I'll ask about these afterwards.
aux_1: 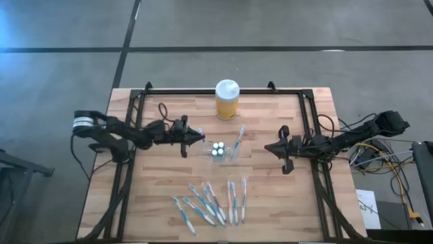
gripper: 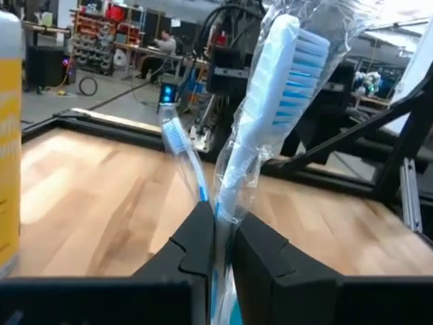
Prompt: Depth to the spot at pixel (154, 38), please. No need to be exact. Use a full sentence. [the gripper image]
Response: Relative to the camera, the spot at pixel (154, 38) sits at a depth of 3924 millimeters.

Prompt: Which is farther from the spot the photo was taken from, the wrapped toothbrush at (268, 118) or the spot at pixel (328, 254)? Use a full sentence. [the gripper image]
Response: From the camera's viewpoint, the farther of the wrapped toothbrush at (268, 118) and the spot at pixel (328, 254) is the spot at pixel (328, 254).

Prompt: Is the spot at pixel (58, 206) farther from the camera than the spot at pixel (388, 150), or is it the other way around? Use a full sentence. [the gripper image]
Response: Ranking the spot at pixel (58, 206) and the spot at pixel (388, 150) by depth, the farther comes out as the spot at pixel (388, 150).

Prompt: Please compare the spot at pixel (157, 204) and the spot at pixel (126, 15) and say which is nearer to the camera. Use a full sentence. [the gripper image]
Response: Of the spot at pixel (157, 204) and the spot at pixel (126, 15), nearest the camera position is the spot at pixel (157, 204).

